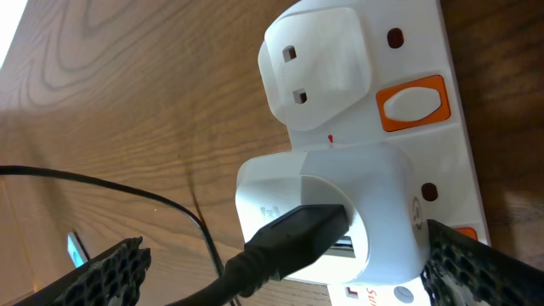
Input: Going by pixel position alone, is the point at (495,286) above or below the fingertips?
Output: below
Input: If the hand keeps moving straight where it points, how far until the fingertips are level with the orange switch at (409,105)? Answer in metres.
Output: 0.023 metres
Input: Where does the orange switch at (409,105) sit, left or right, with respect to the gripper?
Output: right
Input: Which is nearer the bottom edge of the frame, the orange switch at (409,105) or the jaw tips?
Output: the jaw tips
